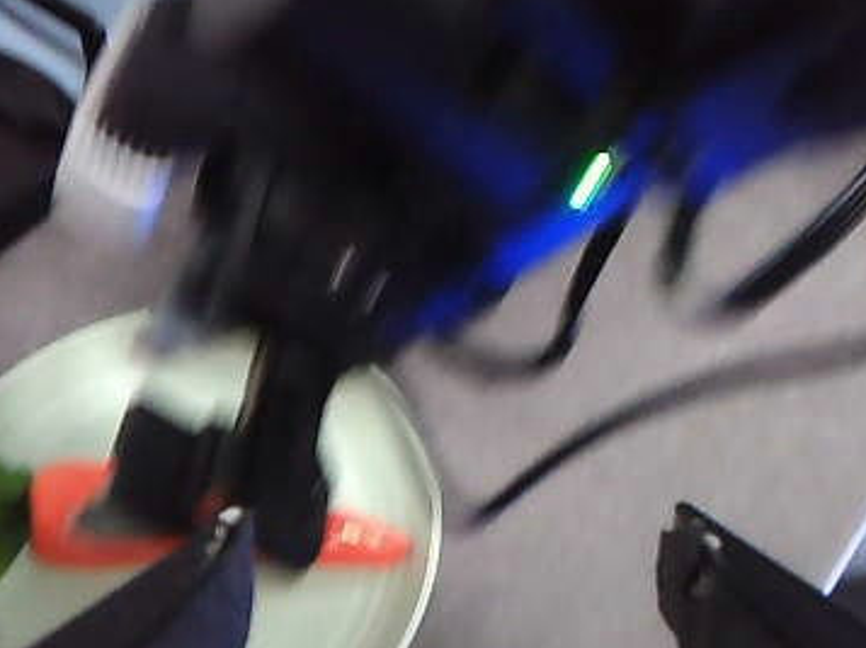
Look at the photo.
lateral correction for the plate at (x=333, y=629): left
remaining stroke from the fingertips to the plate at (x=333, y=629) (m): 0.237
